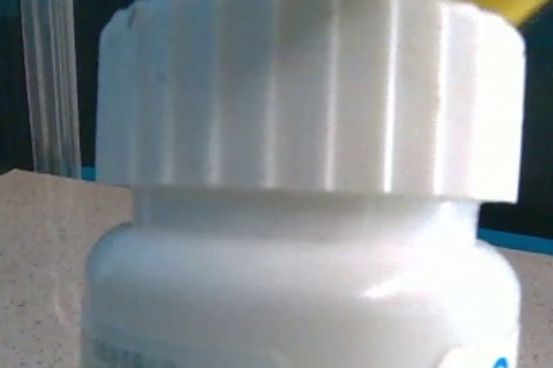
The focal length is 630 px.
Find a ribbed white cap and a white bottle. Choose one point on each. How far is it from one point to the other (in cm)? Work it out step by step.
Ribbed white cap: at (260, 85), depth ≈ 4.6 cm
White bottle: at (299, 329), depth ≈ 4.5 cm
Offset across the image ≈ 1.8 cm
Depth offset = 4.6 − 4.5 = 0.1 cm
Straight-line distance = √(offset across the image² + depth offset²) = √(1.8² + 0.1²) = 1.8 cm
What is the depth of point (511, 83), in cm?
5.4
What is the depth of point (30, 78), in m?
0.667
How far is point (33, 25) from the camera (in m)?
0.646
